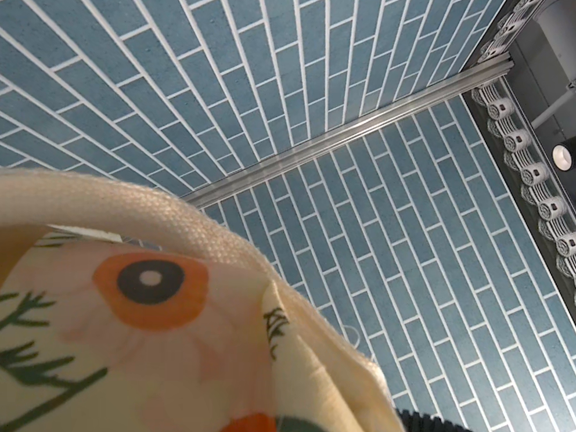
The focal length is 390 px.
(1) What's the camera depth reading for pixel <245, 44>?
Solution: Depth: 50.9 cm.
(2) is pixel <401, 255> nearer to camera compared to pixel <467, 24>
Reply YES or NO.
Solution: NO
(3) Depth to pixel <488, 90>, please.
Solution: About 86.8 cm from the camera.
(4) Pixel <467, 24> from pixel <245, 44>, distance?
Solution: Estimated: 40.7 cm.
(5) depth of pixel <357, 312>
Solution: About 80.0 cm.
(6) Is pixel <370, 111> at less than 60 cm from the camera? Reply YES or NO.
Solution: NO
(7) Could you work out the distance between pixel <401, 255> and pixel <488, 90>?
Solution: I get 40.1 cm.
